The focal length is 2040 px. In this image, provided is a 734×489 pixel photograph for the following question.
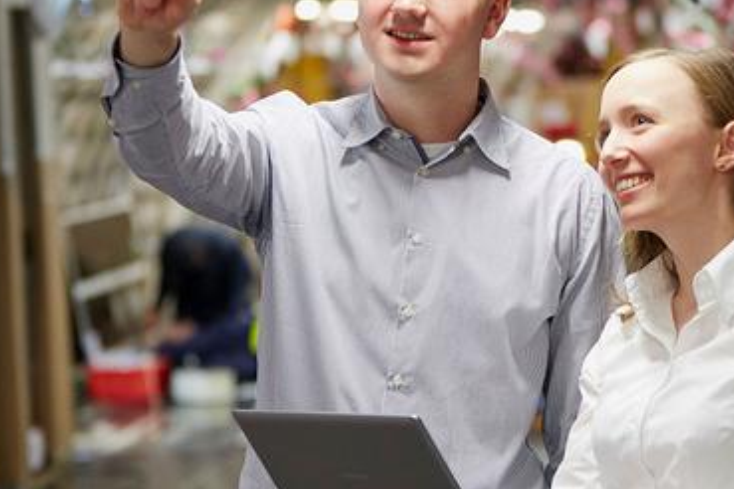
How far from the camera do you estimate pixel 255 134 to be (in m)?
3.00

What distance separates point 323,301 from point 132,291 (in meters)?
12.8

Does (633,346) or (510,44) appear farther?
(510,44)

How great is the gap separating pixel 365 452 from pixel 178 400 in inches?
452

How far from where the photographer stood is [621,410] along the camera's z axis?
2.63 meters

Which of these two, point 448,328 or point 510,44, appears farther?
point 510,44

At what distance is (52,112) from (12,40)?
1.73ft

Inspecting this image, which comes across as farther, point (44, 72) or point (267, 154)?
point (44, 72)

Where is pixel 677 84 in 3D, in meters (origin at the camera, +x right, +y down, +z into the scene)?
(0.40, -0.21, 2.63)

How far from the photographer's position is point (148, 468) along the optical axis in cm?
1138

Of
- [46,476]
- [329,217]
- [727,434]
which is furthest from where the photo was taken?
[46,476]

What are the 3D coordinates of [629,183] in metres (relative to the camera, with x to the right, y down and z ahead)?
(0.34, -0.08, 2.62)

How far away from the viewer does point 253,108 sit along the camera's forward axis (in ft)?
10.2

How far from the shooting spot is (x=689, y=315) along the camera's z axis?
2.66 m

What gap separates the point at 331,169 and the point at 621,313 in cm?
52

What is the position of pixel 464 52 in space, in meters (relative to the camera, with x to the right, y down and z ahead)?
(0.14, -0.28, 2.91)

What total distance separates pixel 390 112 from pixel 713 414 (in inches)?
29.7

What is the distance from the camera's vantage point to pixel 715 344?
99.8 inches

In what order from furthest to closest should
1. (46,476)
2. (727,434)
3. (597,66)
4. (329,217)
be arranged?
1. (597,66)
2. (46,476)
3. (329,217)
4. (727,434)

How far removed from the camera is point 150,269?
52.8ft

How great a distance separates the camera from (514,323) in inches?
115

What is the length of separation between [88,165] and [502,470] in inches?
474

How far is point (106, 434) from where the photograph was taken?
1268 centimetres
